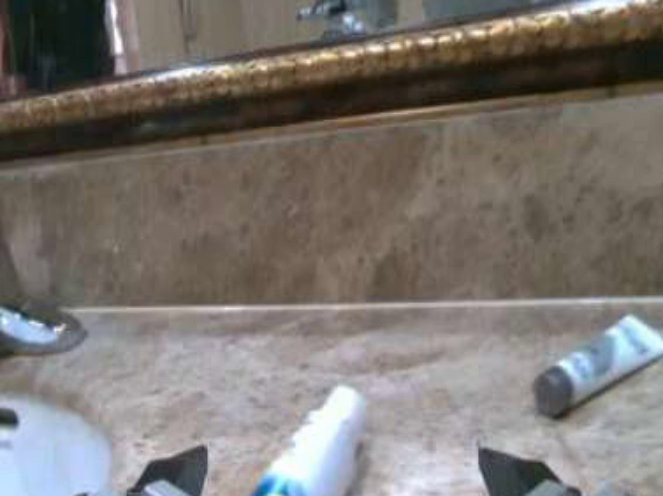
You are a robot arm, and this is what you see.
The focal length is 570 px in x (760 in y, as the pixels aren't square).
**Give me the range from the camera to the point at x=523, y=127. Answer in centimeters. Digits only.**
46.6

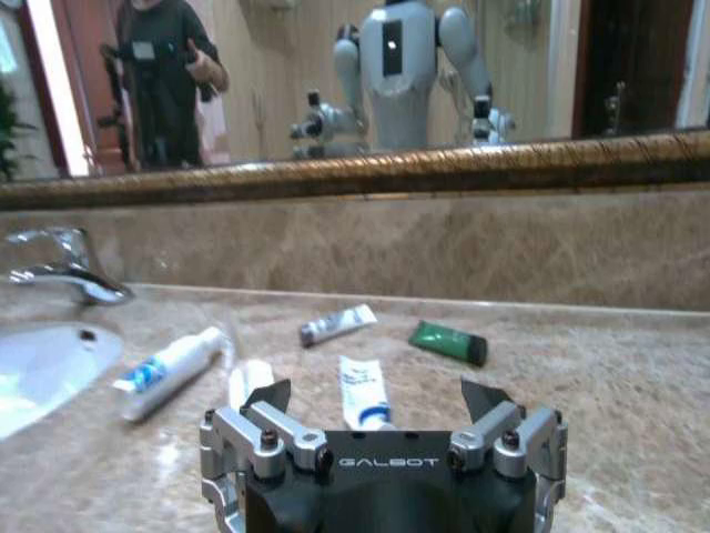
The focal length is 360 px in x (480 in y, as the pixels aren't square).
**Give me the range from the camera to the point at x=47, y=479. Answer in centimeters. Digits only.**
35.2

